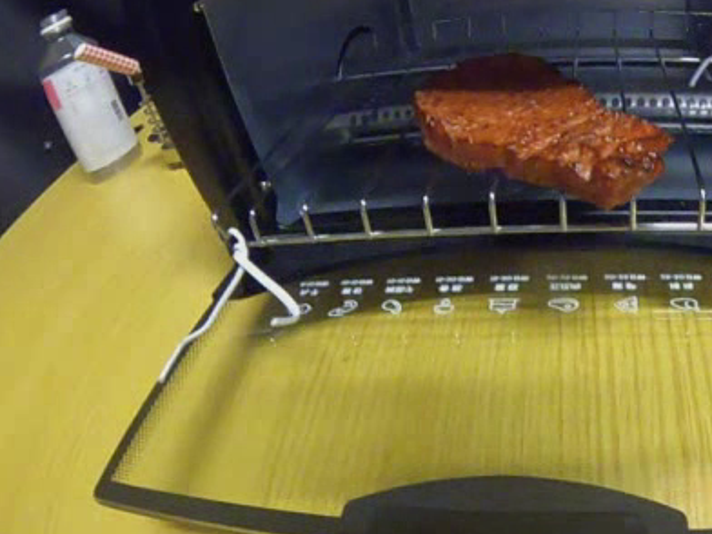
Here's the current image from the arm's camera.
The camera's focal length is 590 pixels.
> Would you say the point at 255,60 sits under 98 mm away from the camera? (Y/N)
N
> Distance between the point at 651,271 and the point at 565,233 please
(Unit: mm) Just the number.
41
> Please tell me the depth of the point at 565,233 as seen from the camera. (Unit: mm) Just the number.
217
